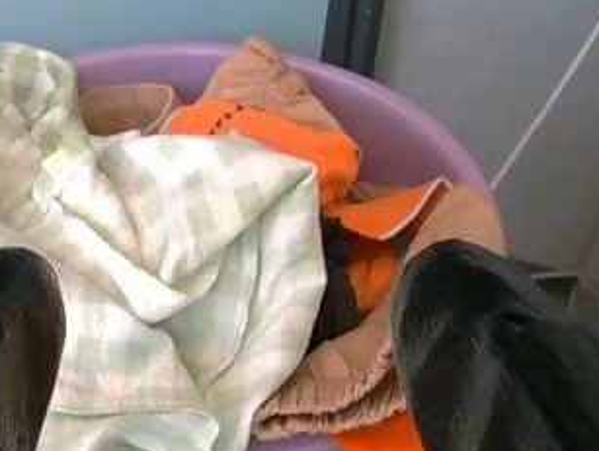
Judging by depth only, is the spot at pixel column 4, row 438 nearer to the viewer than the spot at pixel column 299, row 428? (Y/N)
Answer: Y
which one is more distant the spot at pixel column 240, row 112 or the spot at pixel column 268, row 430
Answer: The spot at pixel column 240, row 112
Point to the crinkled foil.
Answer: I can't spot any crinkled foil.
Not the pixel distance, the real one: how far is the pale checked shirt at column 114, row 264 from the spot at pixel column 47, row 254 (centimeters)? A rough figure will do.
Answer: 4 centimeters
